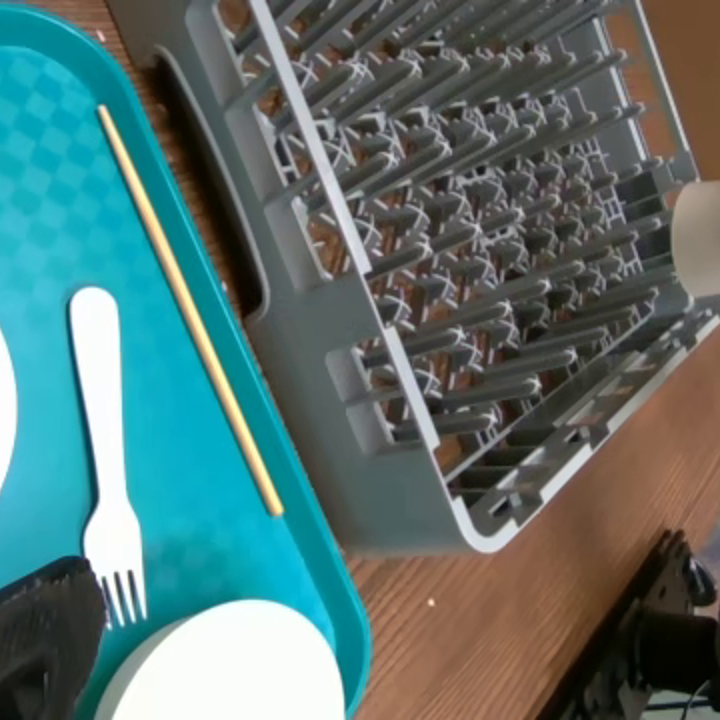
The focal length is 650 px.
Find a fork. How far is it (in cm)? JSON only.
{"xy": [115, 539], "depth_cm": 30.3}
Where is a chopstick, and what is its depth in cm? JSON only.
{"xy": [145, 209], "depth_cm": 34.4}
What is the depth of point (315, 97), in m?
0.40
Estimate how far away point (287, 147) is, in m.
0.34
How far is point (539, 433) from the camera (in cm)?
48.1
